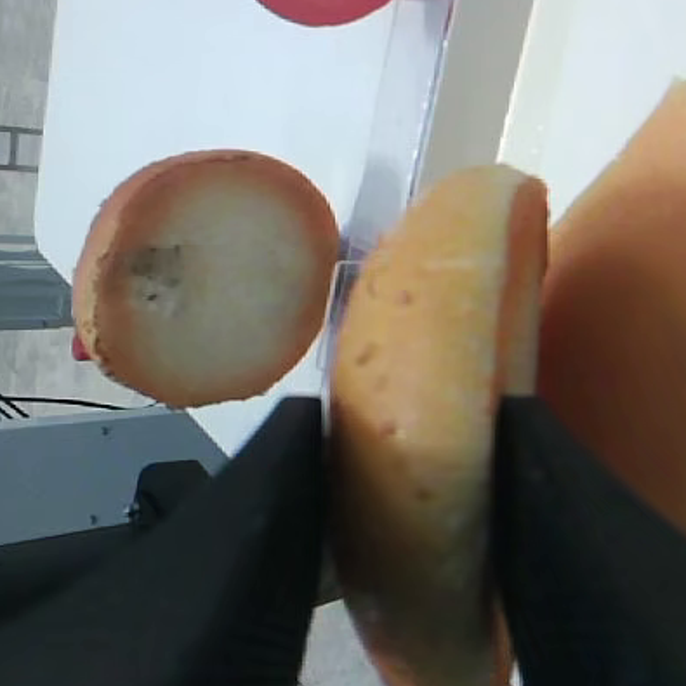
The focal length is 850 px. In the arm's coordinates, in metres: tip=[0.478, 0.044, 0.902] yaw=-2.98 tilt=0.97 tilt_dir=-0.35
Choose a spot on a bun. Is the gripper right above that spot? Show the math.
Bun: pixel (204, 273)
Going straight down, the gripper lands at: (647, 420)
Offset right in the image: about -0.177 m
Offset up in the image: about 0.032 m
Image right, in the arm's axes = (cos(yaw), sin(yaw)) = (cos(-2.98), sin(-2.98)) = (-0.987, -0.161)
Image up, in the arm's axes = (-sin(yaw), cos(yaw)) = (0.161, -0.987)
Move = offset right * image right + offset up * image up = -0.177 * (-0.987, -0.161) + 0.032 * (0.161, -0.987) = (0.180, -0.003) m
New position = tip + move = (0.478, 0.044) + (0.180, -0.003) = (0.658, 0.041) m
Distance to move = sqrt(0.180^2 + (-0.003)^2) = 0.180 m
Lined up (within 0.02 m)? 0.180 >= 0.02, so no
